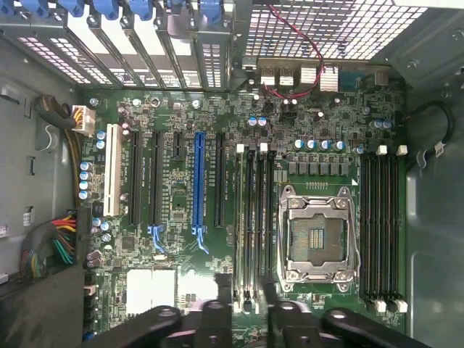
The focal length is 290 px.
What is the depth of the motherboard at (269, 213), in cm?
28.4
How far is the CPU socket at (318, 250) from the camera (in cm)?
27.7
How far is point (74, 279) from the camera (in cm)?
23.5
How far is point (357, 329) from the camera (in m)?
0.092
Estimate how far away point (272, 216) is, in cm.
27.9
